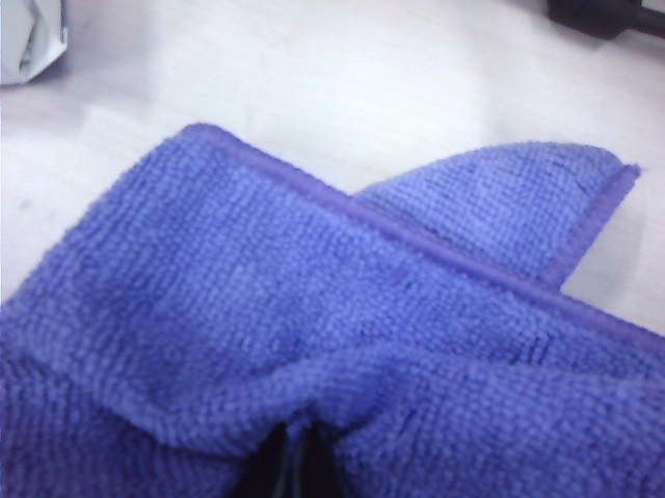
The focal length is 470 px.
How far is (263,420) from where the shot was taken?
9.2 centimetres

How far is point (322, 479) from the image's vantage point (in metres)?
0.080
